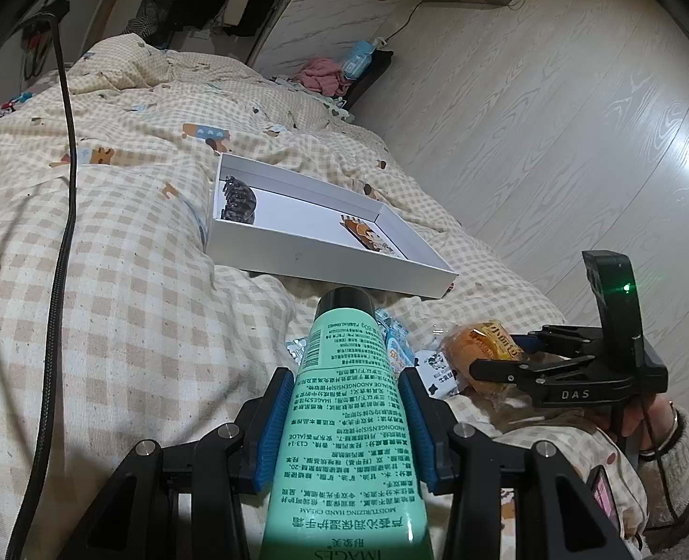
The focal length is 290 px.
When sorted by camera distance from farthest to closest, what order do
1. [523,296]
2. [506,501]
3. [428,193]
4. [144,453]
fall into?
[428,193] > [523,296] > [506,501] > [144,453]

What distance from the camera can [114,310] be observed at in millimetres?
74

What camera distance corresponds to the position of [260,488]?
59 millimetres

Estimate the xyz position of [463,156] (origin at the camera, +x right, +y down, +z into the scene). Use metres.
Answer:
(0.413, -0.441, 0.891)

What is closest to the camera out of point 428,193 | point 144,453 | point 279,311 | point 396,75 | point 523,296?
point 144,453

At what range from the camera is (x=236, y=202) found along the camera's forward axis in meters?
0.264

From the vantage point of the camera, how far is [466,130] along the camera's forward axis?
0.884m

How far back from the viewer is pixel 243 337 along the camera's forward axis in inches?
5.35

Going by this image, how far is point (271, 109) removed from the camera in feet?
2.271

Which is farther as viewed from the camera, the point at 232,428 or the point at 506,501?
the point at 506,501

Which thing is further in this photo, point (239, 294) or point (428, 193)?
point (428, 193)

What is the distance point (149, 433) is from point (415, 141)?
50.16 inches

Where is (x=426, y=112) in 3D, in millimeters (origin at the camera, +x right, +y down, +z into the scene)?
(352, -733, 1066)

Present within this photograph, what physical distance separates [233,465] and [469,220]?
928mm

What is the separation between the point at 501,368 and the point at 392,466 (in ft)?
0.534

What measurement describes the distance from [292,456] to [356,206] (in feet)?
1.299

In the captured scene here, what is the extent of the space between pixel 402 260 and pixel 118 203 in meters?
0.232

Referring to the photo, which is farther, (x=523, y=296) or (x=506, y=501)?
(x=523, y=296)

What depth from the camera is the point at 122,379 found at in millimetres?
65

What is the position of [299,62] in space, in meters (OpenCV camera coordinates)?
(-0.319, -1.587, 1.646)

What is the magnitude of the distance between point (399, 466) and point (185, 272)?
116 millimetres

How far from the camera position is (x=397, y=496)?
5.9cm

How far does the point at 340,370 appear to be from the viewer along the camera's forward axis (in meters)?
0.102
